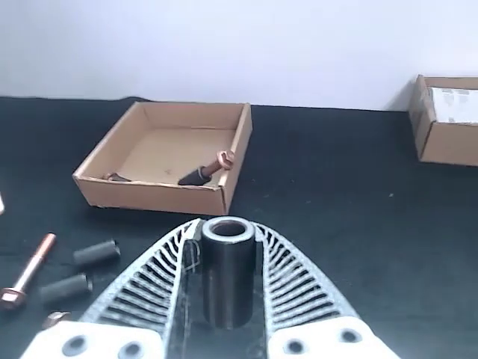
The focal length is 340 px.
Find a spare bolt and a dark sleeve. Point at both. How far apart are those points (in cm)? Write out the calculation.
Spare bolt: at (30, 273), depth: about 28.0 cm
Dark sleeve: at (228, 277), depth: about 11.6 cm
Gap across the image: about 17.9 cm
Depth gap = 28.0 - 11.6 = 16.4 cm
Straight-line distance = sqrt(gap across the image^2 + depth gap^2) = sqrt(17.9^2 + 16.4^2) = 24.3 cm
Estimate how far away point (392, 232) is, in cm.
29.6
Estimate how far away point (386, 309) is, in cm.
24.4
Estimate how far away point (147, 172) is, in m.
0.383
